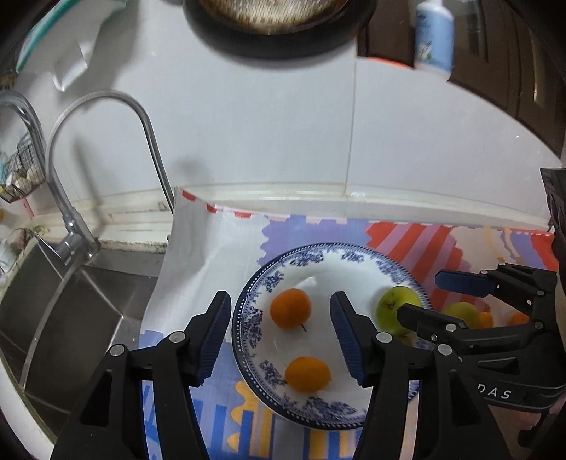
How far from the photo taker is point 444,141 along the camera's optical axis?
227 mm

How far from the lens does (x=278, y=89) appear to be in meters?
0.219

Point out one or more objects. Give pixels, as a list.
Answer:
- sink (71,301)
- faucet (108,94)

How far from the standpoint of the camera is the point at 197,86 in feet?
0.704

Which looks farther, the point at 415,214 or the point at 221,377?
the point at 415,214

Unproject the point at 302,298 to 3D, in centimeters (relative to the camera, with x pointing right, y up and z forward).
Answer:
(2.0, -5.3, 19.4)

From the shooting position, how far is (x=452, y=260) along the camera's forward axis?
258 mm

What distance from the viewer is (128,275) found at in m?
0.290

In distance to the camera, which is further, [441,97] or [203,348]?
[441,97]

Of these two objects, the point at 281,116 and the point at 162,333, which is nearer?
the point at 162,333

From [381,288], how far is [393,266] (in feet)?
0.115

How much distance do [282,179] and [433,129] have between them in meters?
0.241

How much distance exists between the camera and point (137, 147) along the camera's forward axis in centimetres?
27.4

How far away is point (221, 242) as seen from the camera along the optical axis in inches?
11.90

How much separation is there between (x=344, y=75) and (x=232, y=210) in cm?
24.2

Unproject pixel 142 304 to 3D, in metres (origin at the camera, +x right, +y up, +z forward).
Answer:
(-0.195, -0.091, 0.254)

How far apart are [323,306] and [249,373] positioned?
0.342ft

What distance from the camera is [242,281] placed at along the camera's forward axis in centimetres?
26.3
